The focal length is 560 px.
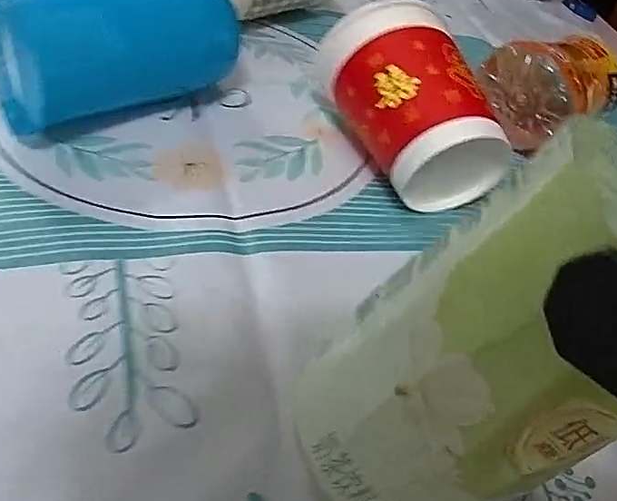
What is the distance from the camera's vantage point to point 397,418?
0.109 metres

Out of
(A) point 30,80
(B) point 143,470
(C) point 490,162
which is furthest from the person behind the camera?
(C) point 490,162

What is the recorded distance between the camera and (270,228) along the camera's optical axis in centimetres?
21.3

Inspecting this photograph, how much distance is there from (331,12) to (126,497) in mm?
344

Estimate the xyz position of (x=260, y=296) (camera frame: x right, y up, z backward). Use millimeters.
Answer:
(-16, -16, -190)

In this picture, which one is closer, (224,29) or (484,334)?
(484,334)

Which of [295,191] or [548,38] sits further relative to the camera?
[548,38]

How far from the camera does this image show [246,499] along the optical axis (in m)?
0.142

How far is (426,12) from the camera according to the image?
237 millimetres

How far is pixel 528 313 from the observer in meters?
0.084

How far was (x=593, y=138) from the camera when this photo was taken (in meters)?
0.088

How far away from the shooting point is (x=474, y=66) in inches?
14.82

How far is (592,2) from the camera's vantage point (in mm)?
1908

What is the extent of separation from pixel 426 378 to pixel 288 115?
0.623 ft

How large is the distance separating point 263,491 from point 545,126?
0.246m

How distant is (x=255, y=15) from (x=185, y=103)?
0.318 ft

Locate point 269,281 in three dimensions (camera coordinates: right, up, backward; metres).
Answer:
(-0.014, -0.011, -0.195)

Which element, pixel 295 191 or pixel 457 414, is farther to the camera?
pixel 295 191

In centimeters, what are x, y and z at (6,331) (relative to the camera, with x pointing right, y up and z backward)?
(-9.4, -2.2, -15.6)

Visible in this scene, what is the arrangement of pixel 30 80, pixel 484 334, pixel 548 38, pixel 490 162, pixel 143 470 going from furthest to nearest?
pixel 548 38 → pixel 490 162 → pixel 30 80 → pixel 143 470 → pixel 484 334

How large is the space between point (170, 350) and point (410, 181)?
116mm

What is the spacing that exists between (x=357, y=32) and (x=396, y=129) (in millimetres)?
50

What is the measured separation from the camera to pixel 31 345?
15.5cm
